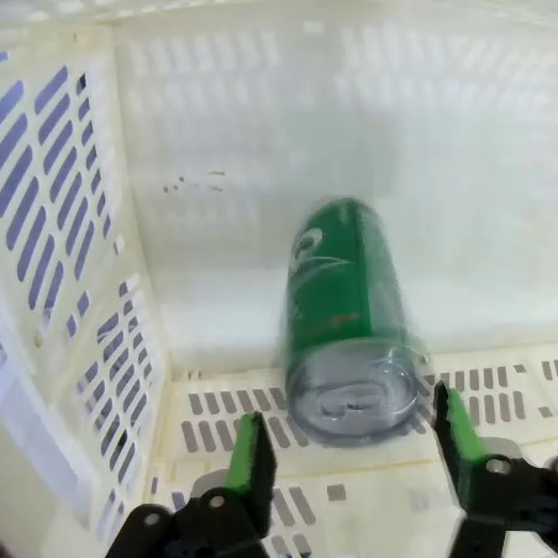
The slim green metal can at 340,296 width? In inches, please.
Around 1.8 inches.

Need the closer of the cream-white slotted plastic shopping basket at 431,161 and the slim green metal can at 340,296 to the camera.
The slim green metal can.

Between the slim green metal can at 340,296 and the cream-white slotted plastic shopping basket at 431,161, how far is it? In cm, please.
Around 12.2 centimetres.

